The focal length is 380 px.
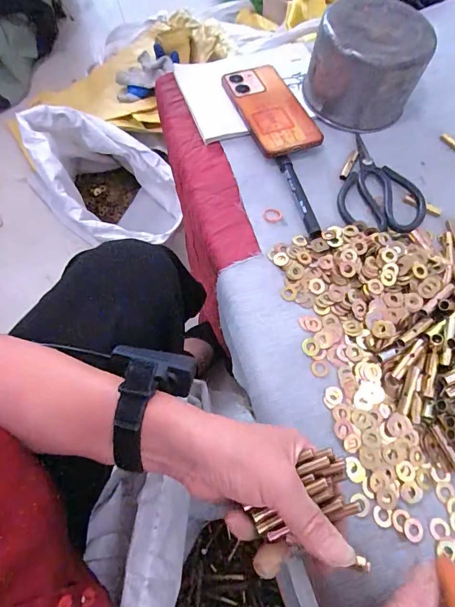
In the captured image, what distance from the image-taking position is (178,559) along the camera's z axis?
353 mm

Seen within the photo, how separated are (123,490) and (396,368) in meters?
0.289

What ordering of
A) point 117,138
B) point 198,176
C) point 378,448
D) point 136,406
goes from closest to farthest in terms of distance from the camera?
1. point 136,406
2. point 378,448
3. point 198,176
4. point 117,138

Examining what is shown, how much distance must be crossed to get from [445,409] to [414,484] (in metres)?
0.068

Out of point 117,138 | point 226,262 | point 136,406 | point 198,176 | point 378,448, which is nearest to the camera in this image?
point 136,406

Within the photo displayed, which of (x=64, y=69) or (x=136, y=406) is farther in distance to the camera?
(x=64, y=69)

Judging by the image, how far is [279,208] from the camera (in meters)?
0.428

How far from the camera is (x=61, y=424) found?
287mm

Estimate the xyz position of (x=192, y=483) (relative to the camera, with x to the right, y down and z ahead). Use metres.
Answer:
(-0.025, 0.128, 0.279)

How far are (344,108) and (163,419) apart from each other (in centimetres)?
40.9

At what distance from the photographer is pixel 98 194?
3.059ft

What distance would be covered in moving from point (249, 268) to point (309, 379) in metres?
0.126

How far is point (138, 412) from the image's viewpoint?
277 mm

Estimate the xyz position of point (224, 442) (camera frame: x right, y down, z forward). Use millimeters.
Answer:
(-2, 93, 262)

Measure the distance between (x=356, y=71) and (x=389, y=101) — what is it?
0.058 metres

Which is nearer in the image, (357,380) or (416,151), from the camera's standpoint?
(357,380)

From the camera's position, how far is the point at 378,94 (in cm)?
42.5

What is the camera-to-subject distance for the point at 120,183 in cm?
91.6

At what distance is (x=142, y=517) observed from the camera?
343mm

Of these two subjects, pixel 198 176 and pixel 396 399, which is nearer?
pixel 396 399

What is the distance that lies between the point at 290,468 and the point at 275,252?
221 millimetres

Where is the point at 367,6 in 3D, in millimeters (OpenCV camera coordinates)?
(159, -338, 420)

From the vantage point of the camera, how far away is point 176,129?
0.477 meters
